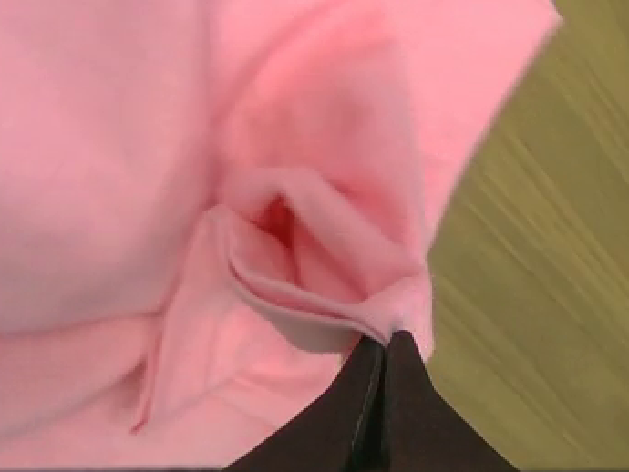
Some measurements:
(1) Measure how far the point at <236, 361> and the point at <493, 92> are from each other.
A. 15.3 centimetres B. 23.4 centimetres
Solution: A.
(2) Work out how far the point at <236, 361> is from the camera's viewpoint.
A. 13.2 centimetres B. 25.7 centimetres C. 6.8 centimetres D. 3.5 centimetres
Solution: B.
(3) Work out how far the point at <392, 343> is from the point at <502, 113>.
A. 34.1 centimetres B. 19.7 centimetres
Solution: B.
